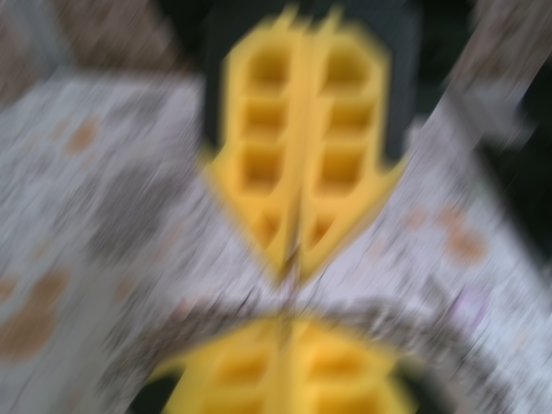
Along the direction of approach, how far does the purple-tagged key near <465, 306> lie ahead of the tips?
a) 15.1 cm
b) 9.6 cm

a)

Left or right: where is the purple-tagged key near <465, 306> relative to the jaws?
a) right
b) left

a)

